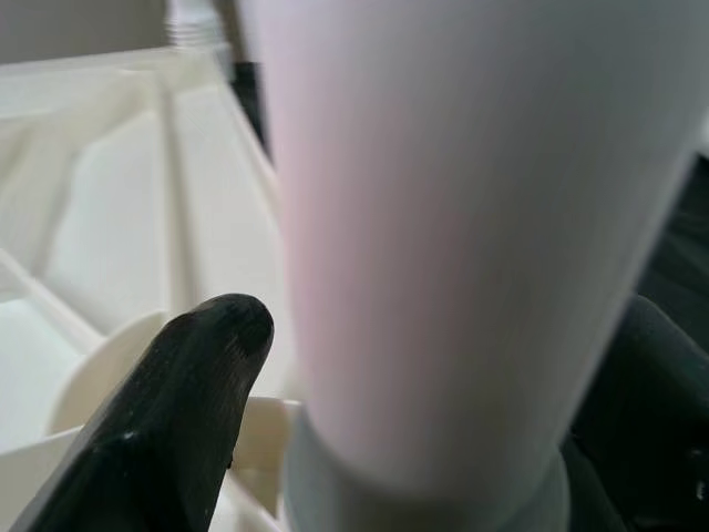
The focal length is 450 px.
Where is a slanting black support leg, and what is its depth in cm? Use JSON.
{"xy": [178, 385], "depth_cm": 6.1}
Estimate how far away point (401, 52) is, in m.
0.041
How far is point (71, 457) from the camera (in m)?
0.054
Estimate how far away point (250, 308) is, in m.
0.086
